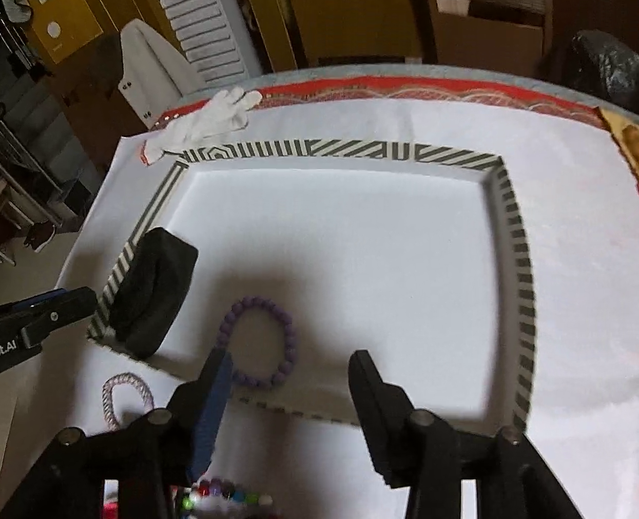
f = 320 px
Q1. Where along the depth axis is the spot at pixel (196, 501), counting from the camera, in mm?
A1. 161 millimeters

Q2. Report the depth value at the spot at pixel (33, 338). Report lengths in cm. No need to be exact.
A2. 10 centimeters

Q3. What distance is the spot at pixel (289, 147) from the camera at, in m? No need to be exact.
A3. 0.29 meters

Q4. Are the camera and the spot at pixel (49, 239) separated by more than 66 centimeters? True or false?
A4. true

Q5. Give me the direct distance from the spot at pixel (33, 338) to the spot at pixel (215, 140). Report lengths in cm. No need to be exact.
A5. 34 centimeters

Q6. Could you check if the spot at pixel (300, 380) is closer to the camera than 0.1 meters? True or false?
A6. false

